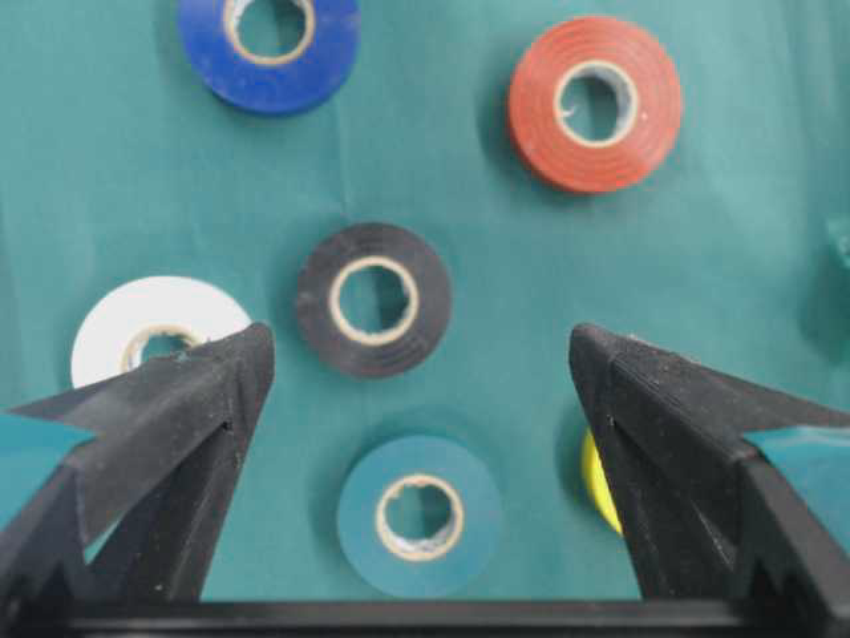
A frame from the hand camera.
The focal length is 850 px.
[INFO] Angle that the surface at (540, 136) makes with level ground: 1°
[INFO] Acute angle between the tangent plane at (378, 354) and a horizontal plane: 1°
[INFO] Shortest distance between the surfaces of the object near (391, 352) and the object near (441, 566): 2.8 cm
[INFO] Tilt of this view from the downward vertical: 5°
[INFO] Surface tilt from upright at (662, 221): 90°
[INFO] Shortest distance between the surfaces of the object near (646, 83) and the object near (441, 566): 12.0 cm
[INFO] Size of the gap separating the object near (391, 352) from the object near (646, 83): 5.6 cm
